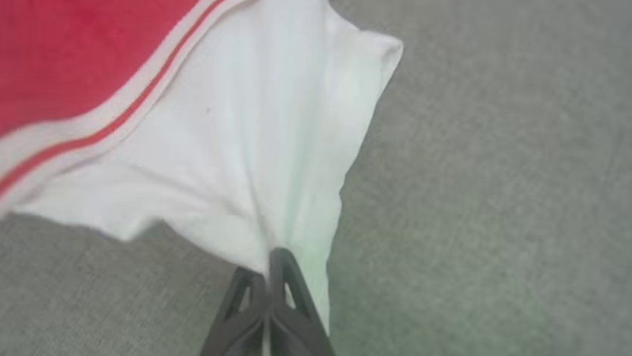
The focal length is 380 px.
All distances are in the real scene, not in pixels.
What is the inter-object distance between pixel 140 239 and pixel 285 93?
0.246 feet

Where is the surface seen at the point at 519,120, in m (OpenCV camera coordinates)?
(0.081, -0.023, 0.165)

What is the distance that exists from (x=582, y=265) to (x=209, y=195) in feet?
0.454

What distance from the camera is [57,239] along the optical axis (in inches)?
5.02

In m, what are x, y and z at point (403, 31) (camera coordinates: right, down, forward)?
(0.036, -0.062, 0.170)

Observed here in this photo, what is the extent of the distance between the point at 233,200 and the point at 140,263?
0.151 ft

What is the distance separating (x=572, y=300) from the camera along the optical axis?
14.6cm

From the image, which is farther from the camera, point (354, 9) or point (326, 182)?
point (354, 9)

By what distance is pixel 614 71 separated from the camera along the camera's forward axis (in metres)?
0.182

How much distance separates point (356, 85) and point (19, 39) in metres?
0.132

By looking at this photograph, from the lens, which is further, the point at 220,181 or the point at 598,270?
the point at 598,270

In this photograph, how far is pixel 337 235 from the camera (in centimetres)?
14.0

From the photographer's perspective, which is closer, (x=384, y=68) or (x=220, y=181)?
(x=220, y=181)

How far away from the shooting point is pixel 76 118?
0.425 feet

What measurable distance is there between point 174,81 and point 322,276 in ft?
0.293

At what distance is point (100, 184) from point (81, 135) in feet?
0.071

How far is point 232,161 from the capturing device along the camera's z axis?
0.403 feet

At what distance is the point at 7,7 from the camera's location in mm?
134

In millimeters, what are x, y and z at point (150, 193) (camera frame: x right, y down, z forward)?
(-56, 5, 122)

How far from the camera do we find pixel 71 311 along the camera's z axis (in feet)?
0.401

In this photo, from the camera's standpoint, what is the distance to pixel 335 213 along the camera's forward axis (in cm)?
13.9
